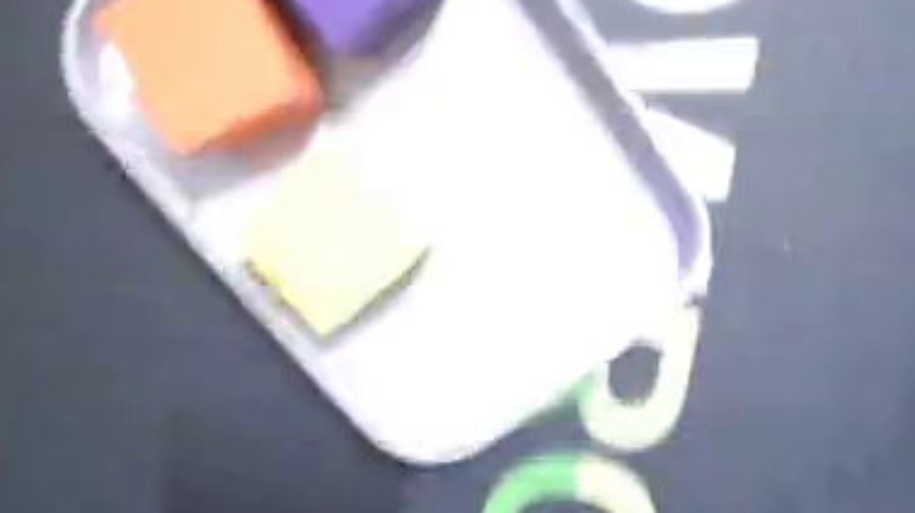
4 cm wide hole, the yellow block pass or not yes
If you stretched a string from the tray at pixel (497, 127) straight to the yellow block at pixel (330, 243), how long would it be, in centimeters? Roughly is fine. about 4 cm
